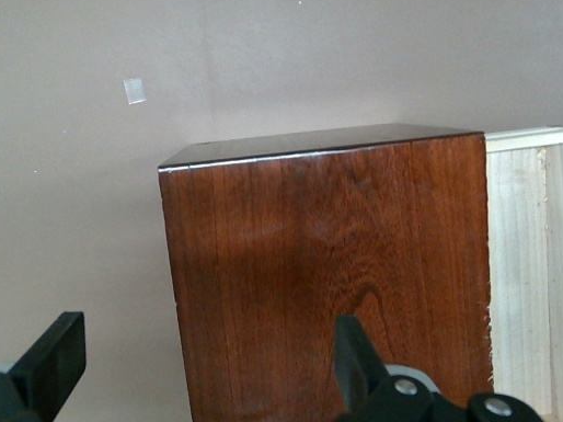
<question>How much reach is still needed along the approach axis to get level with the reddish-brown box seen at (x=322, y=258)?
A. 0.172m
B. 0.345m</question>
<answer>A. 0.172m</answer>
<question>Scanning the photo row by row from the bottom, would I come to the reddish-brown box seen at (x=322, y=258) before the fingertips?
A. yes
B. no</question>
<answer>B. no</answer>
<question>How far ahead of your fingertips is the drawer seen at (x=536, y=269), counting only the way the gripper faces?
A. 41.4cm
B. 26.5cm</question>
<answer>B. 26.5cm</answer>
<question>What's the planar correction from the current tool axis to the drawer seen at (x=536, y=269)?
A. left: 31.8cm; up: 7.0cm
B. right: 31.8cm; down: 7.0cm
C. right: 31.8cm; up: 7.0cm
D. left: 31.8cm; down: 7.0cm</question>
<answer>B. right: 31.8cm; down: 7.0cm</answer>
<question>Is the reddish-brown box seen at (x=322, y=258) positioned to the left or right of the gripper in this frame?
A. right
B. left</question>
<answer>A. right</answer>
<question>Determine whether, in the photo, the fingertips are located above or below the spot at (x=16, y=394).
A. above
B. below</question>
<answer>A. above</answer>
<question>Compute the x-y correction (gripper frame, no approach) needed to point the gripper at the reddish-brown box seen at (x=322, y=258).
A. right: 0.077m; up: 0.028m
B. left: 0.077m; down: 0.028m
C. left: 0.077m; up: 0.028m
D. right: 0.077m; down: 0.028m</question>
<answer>D. right: 0.077m; down: 0.028m</answer>
